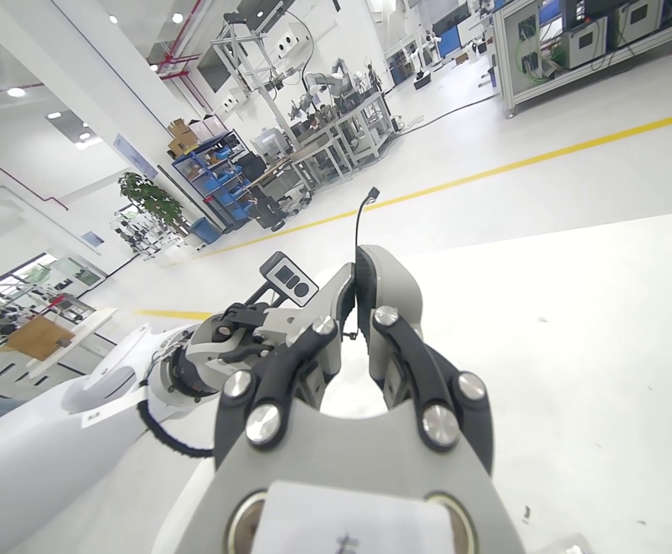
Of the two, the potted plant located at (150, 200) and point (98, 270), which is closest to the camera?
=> the potted plant located at (150, 200)
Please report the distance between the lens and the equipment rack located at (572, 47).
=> around 7.0 feet
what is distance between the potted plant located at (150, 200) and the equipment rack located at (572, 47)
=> around 21.2 feet
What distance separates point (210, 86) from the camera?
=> around 18.5 feet
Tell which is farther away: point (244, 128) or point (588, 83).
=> point (244, 128)
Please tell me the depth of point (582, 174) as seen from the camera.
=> around 4.8 feet
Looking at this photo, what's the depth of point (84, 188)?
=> around 16.6 feet
